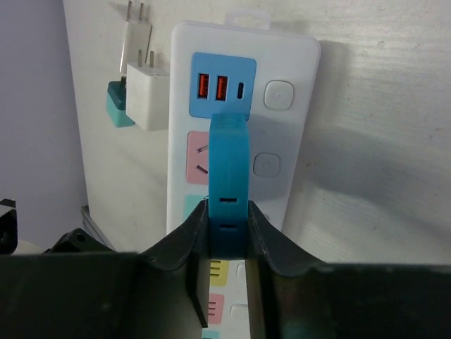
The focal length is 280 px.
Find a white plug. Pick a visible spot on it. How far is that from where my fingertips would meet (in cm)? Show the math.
Where the fingertips would meet: at (228, 207), depth ≈ 14.9 cm
White plug: at (148, 82), depth ≈ 25.8 cm
Forward = object depth − fingertip depth = 25.8 − 14.9 = 10.9 cm
Right of the fingertips ≈ -7.6 cm
Down from the fingertips ≈ -10.3 cm
Distance = √(forward² + right² + down²) = √(10.9² + (-7.6)² + (-10.3)²) = 16.8 cm
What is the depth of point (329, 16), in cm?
15.3
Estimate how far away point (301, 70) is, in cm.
14.1
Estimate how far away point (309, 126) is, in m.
0.176
